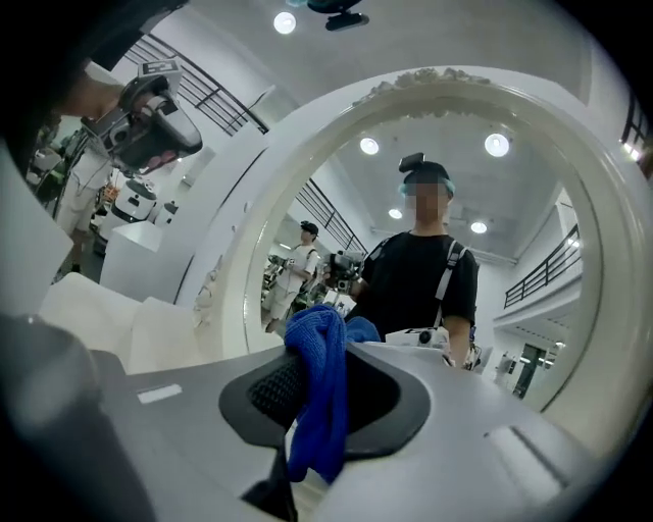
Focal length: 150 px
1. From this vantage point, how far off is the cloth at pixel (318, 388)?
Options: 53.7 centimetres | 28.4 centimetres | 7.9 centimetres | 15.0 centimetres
7.9 centimetres
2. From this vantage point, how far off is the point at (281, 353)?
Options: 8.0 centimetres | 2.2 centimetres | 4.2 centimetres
8.0 centimetres
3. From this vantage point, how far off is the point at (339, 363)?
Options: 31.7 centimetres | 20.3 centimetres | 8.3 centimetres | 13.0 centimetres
8.3 centimetres
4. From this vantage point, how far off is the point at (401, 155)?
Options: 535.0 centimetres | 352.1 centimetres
352.1 centimetres
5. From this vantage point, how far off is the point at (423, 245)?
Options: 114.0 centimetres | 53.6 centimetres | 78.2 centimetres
53.6 centimetres
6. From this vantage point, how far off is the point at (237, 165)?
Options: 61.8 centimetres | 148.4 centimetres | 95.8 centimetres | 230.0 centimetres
95.8 centimetres
